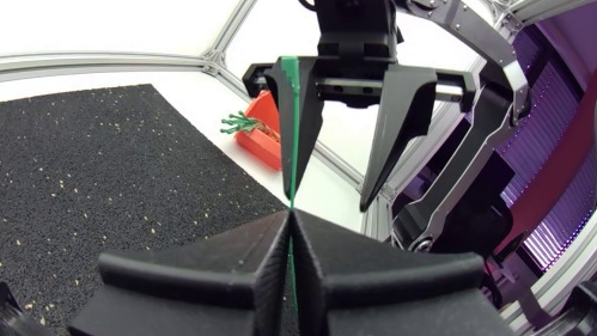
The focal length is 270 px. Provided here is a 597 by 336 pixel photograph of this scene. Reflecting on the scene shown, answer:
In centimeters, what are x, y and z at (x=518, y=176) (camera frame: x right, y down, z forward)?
(227.1, 15.2, 212.7)

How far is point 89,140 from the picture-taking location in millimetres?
308

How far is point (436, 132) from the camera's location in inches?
28.33

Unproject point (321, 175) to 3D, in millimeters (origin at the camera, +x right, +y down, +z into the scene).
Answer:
(64, 21, 767)

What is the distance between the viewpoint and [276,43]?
81.3 centimetres

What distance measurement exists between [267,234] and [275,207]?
422 millimetres

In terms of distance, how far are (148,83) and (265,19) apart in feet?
1.475

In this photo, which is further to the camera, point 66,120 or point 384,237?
point 384,237

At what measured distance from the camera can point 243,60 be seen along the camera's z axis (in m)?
0.859

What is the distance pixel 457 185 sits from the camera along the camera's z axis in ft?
1.274

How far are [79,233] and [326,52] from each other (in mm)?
296

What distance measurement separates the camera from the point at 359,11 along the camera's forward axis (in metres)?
0.143

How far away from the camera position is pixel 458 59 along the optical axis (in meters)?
0.671

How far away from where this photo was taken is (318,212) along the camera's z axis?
23.35 inches

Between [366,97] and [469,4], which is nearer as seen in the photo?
[366,97]

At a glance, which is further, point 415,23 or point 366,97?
point 415,23

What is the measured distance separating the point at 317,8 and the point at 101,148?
349 mm
